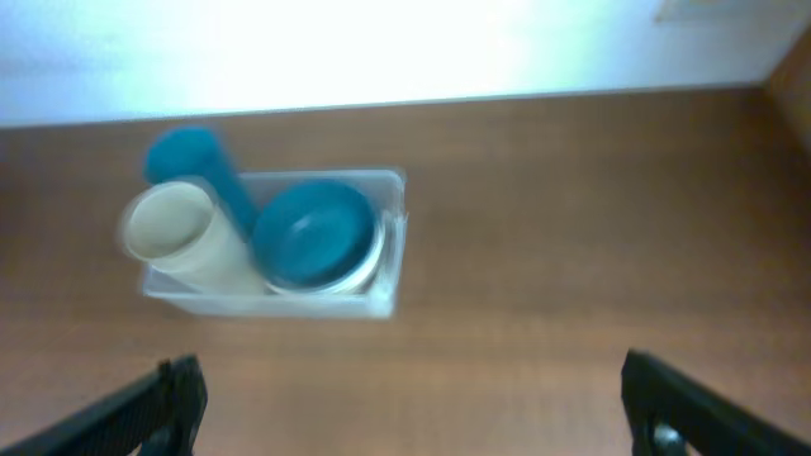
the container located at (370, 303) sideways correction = left by 0.04 m
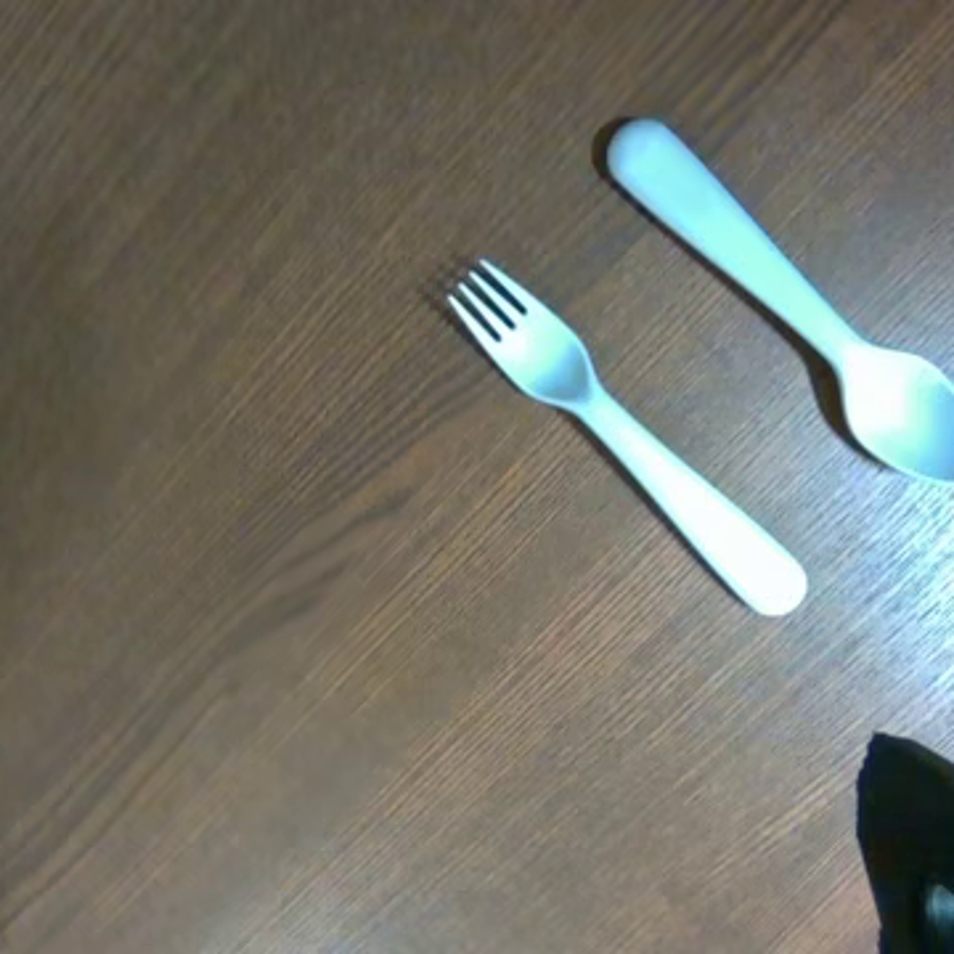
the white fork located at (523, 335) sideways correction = right by 0.04 m
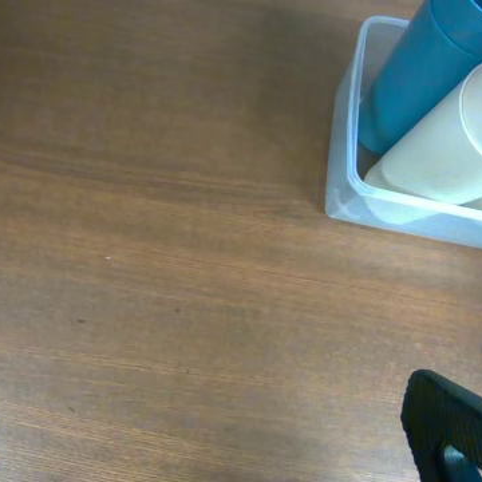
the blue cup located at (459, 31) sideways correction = right by 0.18 m
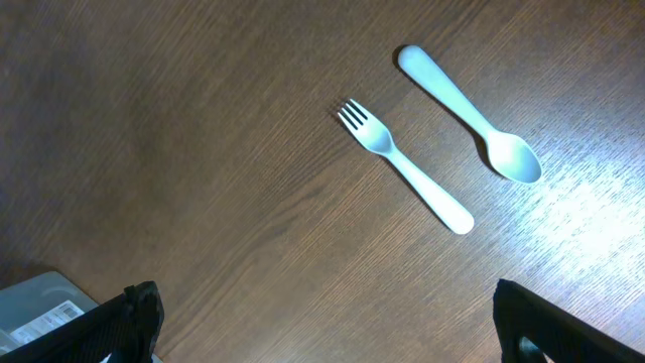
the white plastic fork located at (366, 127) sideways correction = right by 0.04 m
